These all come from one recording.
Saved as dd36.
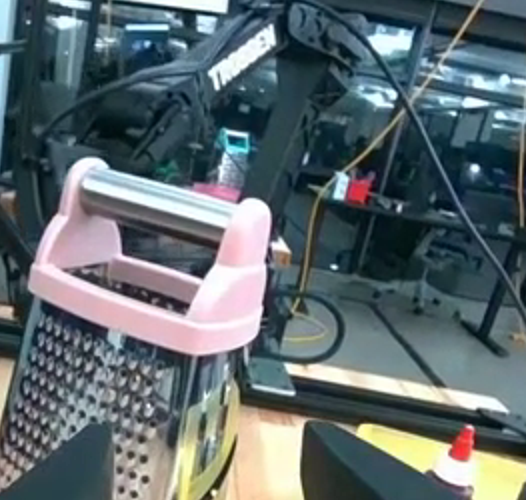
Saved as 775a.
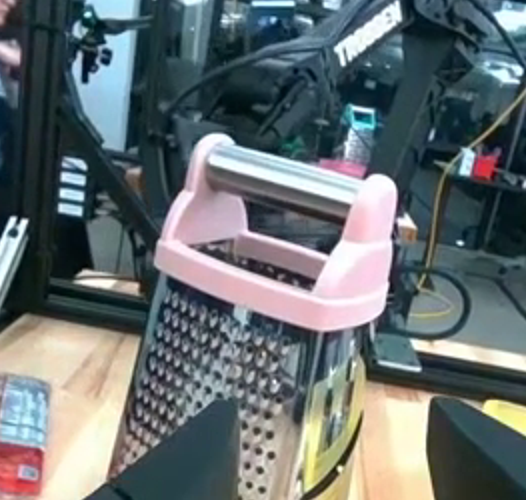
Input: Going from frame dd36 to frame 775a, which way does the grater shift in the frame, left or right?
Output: right
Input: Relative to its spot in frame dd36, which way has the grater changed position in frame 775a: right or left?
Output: right
